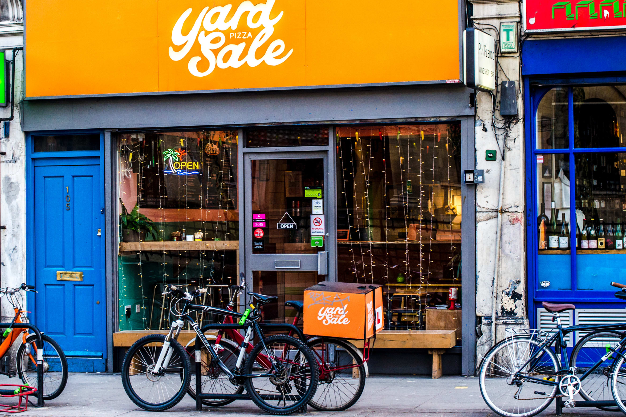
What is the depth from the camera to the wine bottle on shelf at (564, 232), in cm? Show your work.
Edge pixels: (564, 214), (563, 249)
Physical span parallel to the image plane ≈ 39.5 cm
Span in the image = √((564 − 563)² + (249 − 214)²) = 35 px
Focal length ≈ 990 px
Distance = focal length × physical span / span in the image = 990 × 39.5 / 35 = 1117.3 cm
